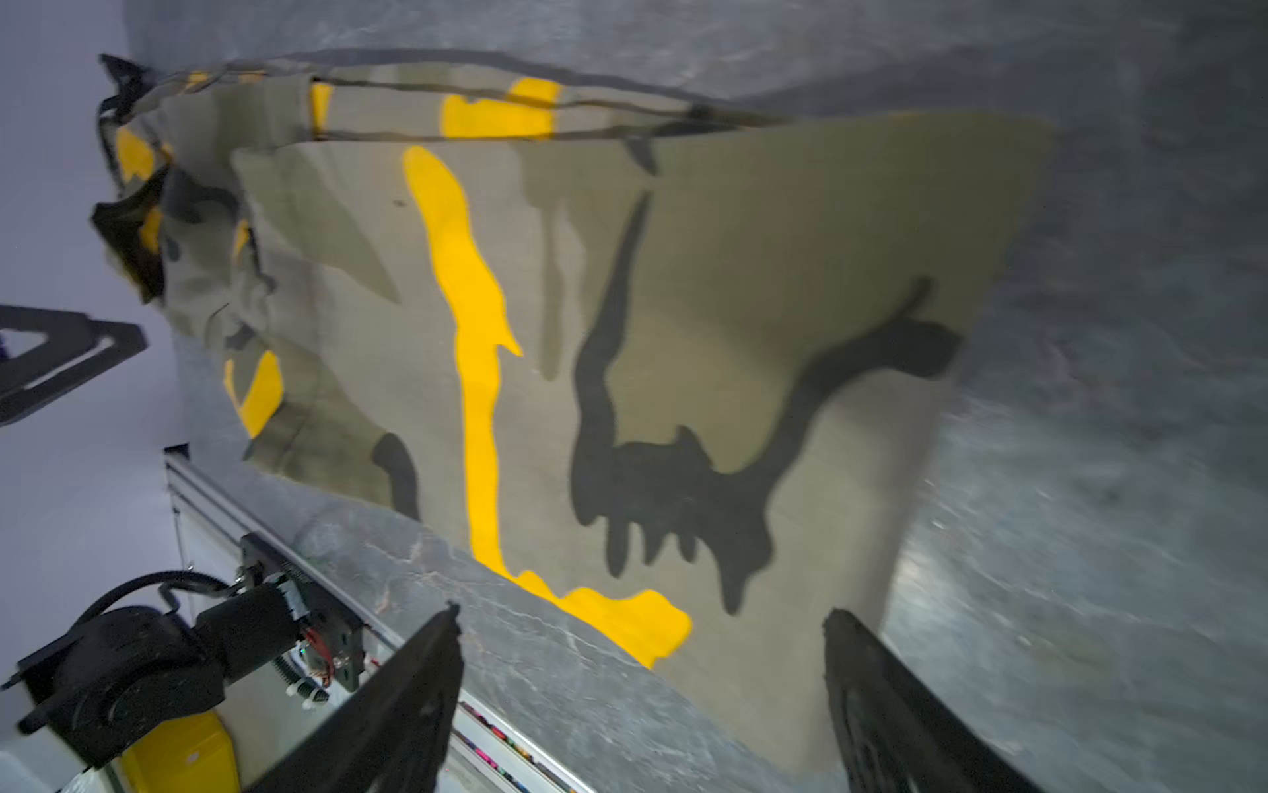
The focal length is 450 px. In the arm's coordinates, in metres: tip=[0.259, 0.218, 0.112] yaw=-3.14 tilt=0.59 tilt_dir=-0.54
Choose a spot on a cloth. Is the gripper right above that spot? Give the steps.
Cloth: pixel (592, 323)
Where the gripper would land: (741, 497)
Gap right in the picture: about -0.069 m
Gap up in the picture: about 0.056 m
Picture right, in the arm's axes = (cos(yaw), sin(yaw)) = (cos(-3.14), sin(-3.14)) = (-1.000, -0.002)
Picture up, in the arm's axes = (-sin(yaw), cos(yaw)) = (0.002, -1.000)
Move = gap right * picture right + gap up * picture up = -0.069 * (-1.000, -0.002) + 0.056 * (0.002, -1.000) = (0.069, -0.056) m
New position = tip + move = (0.259, 0.218) + (0.069, -0.056) = (0.328, 0.162) m
Length of the move = sqrt(0.069^2 + (-0.056)^2) = 0.089 m
Lined up (within 0.02 m)? 0.089 >= 0.02, so no
